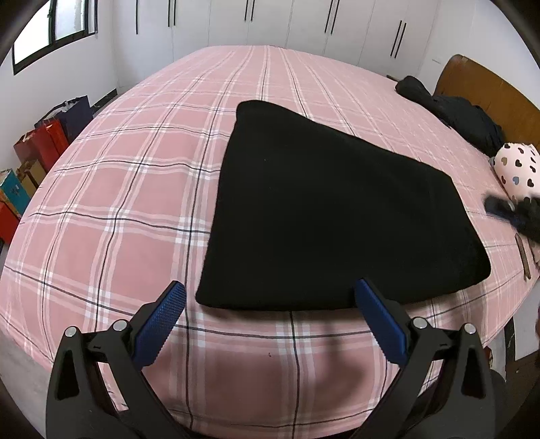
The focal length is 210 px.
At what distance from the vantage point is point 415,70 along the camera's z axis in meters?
1.621

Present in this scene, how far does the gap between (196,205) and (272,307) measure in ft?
0.407

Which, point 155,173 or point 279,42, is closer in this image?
point 155,173

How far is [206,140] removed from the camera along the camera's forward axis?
27.1cm

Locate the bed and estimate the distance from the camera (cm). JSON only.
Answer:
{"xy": [135, 189], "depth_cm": 20.1}

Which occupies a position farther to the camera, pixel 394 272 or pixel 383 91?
pixel 383 91

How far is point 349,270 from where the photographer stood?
0.518ft

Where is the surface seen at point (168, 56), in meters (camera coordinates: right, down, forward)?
(-1.104, -1.761, 1.530)

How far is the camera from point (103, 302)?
12.5 centimetres

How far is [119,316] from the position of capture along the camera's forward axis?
0.122 m

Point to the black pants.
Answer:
(338, 216)

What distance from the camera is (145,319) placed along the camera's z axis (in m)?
0.072

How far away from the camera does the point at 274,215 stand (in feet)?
0.602

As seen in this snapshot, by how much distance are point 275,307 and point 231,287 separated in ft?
0.120

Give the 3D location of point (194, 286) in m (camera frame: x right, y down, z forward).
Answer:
(-0.062, 0.054, 0.154)

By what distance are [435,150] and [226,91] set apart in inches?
22.98

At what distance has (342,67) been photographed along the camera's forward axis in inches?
35.28

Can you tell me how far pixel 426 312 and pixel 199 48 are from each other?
250.3 cm

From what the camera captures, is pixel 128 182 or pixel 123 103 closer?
pixel 128 182
